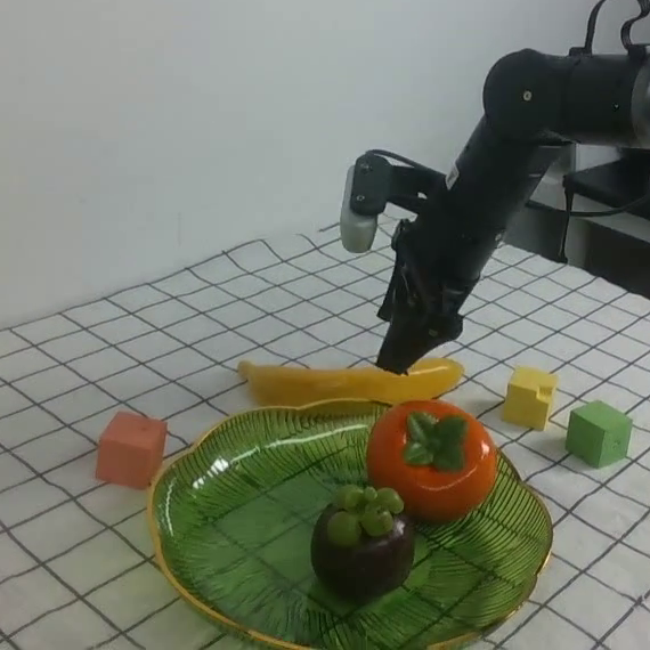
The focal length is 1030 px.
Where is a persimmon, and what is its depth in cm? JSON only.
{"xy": [432, 448], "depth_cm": 68.0}
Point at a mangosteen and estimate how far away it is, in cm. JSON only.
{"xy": [360, 528], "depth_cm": 60.7}
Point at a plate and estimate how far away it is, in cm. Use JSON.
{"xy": [244, 488], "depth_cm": 70.4}
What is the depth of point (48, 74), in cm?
83.5
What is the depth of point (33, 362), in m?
0.848
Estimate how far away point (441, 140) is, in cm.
126.4
